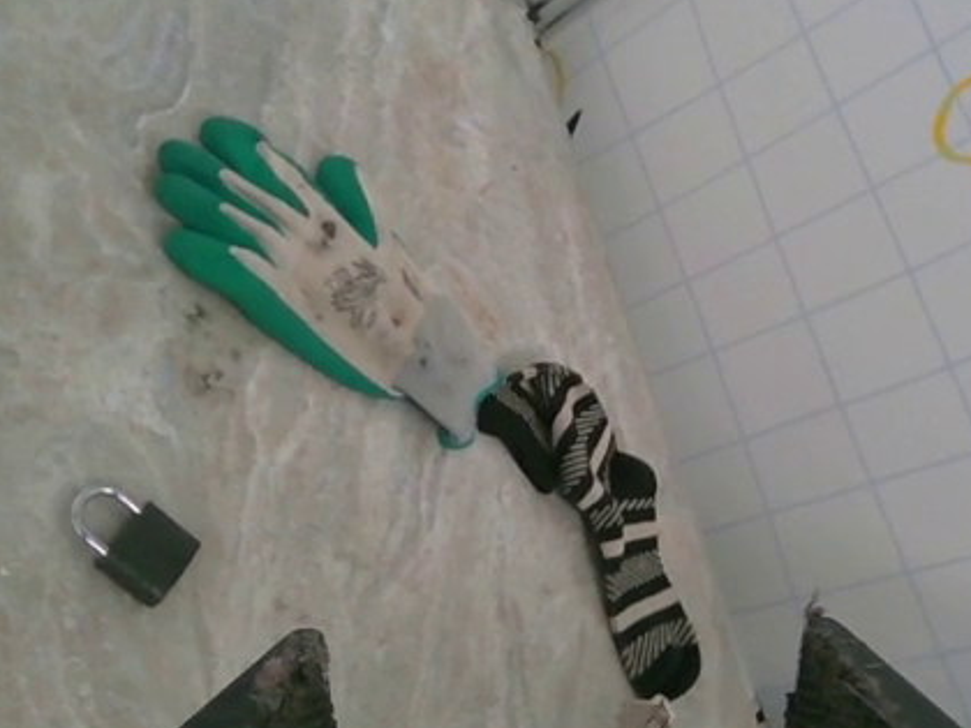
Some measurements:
Input: I'm about to grab the padlock. How wide is it?
Output: 3.1 cm
Input: i need the depth for the padlock
Output: 35.2 cm
Input: The length of the padlock is what?
Output: 5.0 cm
